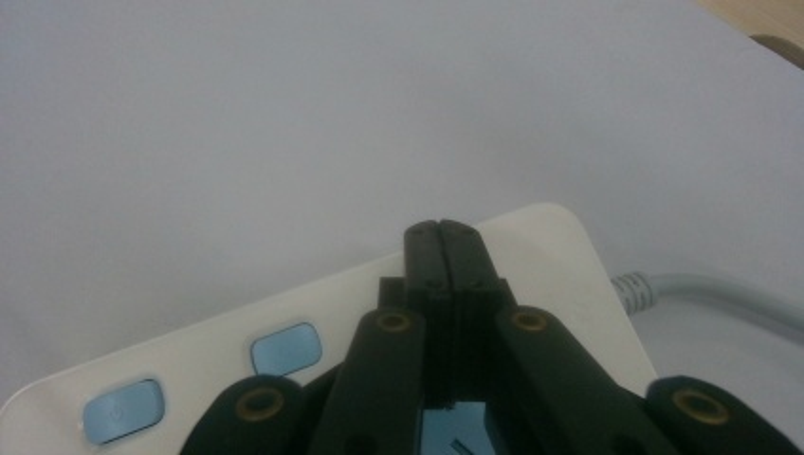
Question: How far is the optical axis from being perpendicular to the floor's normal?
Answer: 74 deg.

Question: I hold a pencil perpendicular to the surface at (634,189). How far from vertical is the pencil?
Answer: 0 deg.

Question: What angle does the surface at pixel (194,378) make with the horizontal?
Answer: 2 deg.

